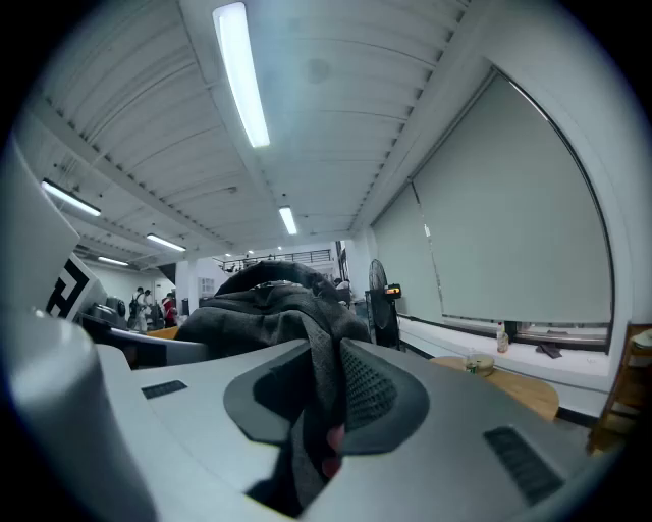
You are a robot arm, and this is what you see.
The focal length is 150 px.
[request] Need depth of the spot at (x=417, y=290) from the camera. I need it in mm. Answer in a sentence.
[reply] The camera is separated from the spot at (x=417, y=290) by 2556 millimeters.
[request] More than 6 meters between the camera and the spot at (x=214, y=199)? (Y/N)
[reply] N.
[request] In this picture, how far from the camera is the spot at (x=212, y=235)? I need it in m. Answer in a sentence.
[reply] From the lens, the spot at (x=212, y=235) is about 3.976 meters away.
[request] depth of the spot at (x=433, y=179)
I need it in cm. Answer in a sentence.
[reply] The camera is separated from the spot at (x=433, y=179) by 184.5 centimeters.
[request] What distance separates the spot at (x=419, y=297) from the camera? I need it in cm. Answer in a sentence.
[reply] In this image, the depth of the spot at (x=419, y=297) is roughly 250.2 centimeters.
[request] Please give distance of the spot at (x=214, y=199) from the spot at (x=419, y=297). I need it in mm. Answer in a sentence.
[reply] Going straight from the spot at (x=214, y=199) to the spot at (x=419, y=297) covers 4419 millimeters.
